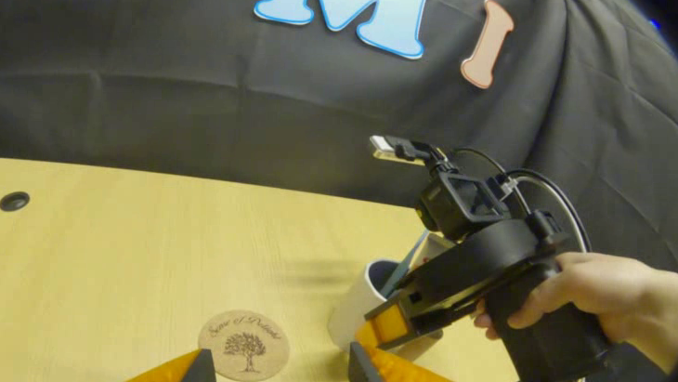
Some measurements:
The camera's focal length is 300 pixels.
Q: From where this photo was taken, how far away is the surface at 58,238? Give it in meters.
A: Somewhere near 0.262 meters.
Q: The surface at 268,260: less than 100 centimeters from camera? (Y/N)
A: Y
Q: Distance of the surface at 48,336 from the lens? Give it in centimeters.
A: Estimated at 15.2 centimeters.
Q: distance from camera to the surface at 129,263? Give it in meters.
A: The surface at 129,263 sits about 0.293 meters away.
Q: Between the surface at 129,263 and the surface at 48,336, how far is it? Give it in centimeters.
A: Around 15.6 centimeters, point to point.
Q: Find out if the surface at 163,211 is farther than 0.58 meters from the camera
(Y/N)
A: N
